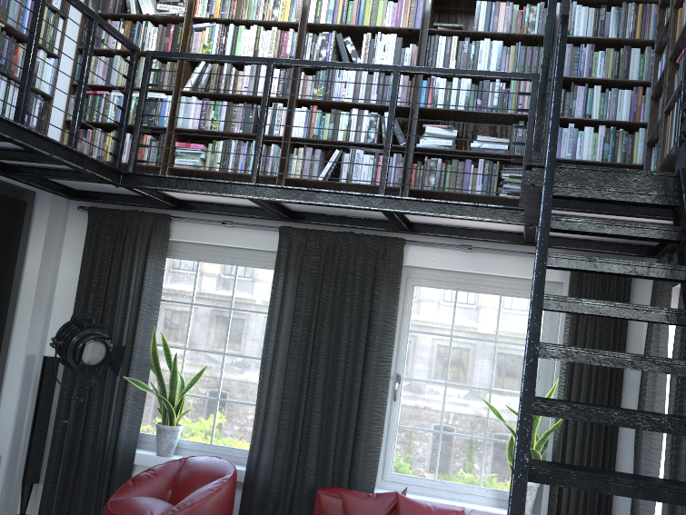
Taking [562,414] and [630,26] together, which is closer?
[562,414]

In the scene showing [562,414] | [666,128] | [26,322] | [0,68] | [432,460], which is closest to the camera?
[562,414]

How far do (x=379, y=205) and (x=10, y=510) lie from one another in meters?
3.68

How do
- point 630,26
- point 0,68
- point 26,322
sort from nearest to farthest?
point 0,68 < point 630,26 < point 26,322

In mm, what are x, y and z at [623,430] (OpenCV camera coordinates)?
(1874, 1153, 5312)

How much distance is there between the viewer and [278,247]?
593 cm

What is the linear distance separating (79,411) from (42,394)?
11.5 inches

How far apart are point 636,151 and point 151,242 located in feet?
11.7

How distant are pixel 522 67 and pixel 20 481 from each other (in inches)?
189

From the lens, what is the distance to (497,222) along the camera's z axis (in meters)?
4.75

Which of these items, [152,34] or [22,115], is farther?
[152,34]

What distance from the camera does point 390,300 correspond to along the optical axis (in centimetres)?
567

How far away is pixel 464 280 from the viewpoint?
5.80 m

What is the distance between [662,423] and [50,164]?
426 centimetres

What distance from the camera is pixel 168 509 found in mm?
5184

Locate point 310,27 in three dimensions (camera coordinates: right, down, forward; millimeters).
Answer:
(-240, -1695, 5930)

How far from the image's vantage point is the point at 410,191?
5.61 metres

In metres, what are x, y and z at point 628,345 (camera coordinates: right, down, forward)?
(1.93, 0.60, 5.37)

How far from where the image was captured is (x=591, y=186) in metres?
3.38

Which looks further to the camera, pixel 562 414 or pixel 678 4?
pixel 678 4

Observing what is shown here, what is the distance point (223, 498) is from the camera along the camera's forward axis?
17.0 ft

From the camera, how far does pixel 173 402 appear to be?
5.99 meters

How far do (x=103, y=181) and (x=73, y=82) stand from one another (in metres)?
1.46
